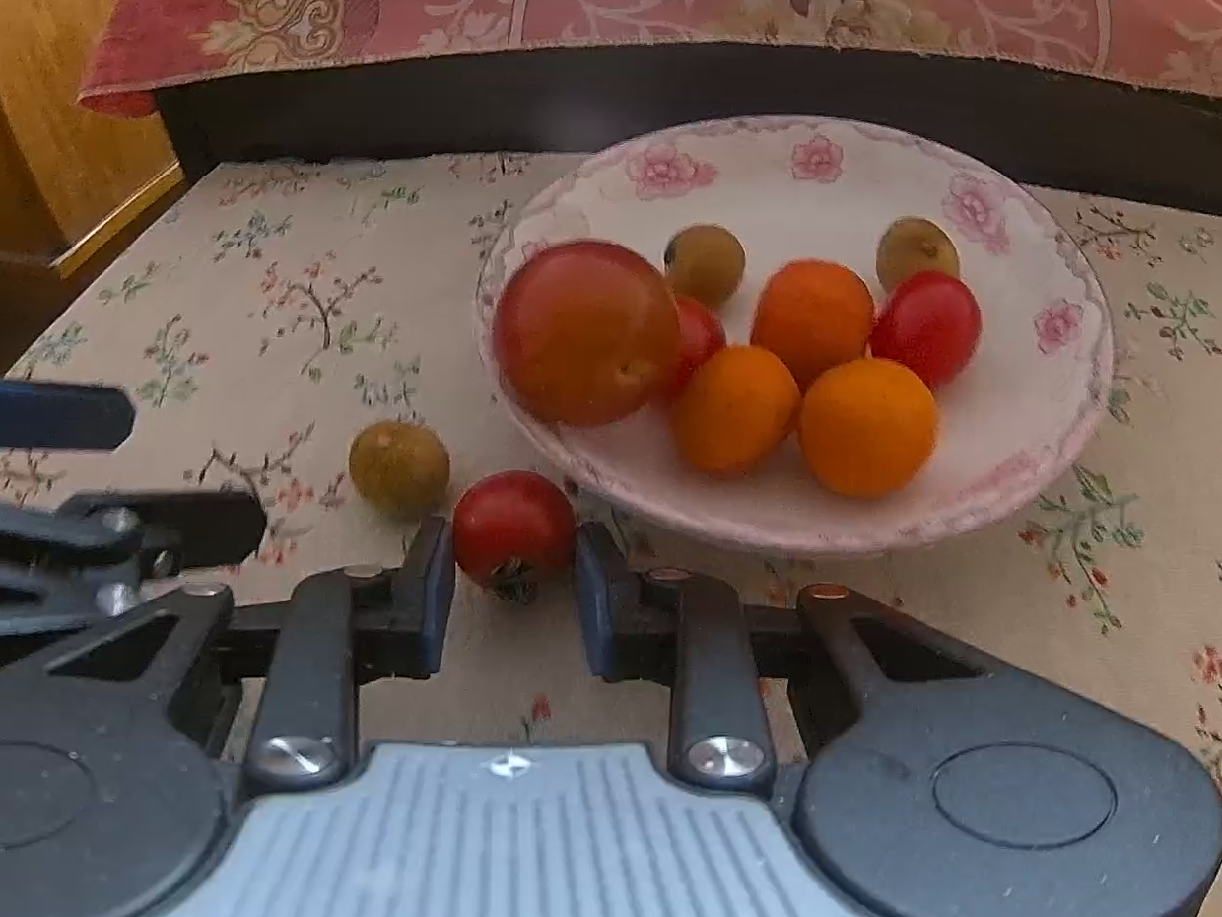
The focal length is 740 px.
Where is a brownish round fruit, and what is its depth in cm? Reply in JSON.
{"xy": [399, 467], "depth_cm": 18.4}
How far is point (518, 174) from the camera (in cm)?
31.8
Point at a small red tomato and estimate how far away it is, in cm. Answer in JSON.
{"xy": [514, 531], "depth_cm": 13.6}
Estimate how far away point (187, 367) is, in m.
0.260
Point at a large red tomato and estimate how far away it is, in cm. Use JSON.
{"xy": [586, 329], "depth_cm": 15.6}
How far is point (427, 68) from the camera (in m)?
0.317
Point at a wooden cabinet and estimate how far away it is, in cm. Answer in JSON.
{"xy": [30, 9], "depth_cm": 55.9}
